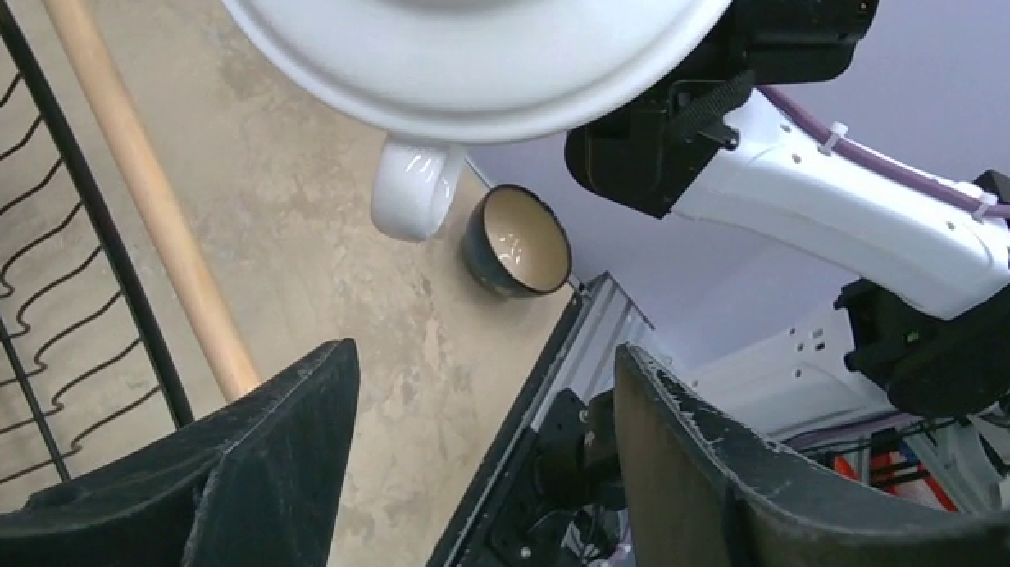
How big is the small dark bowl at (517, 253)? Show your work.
Real size ≈ 12.0 cm
Edges: (474, 209), (561, 285)
Apparent size = √((561 − 474)² + (285 − 209)²) = 116 px
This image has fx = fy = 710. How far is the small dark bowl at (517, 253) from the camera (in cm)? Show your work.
Depth = focal length × real size ÷ apparent size = 710 × 12.0 ÷ 116 = 73.4 cm
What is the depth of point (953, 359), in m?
0.386
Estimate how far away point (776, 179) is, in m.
0.335
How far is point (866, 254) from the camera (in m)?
0.362
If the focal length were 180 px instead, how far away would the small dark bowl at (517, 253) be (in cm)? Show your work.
Depth = focal length × real size ÷ apparent size = 180 × 12.0 ÷ 116 = 18.6 cm
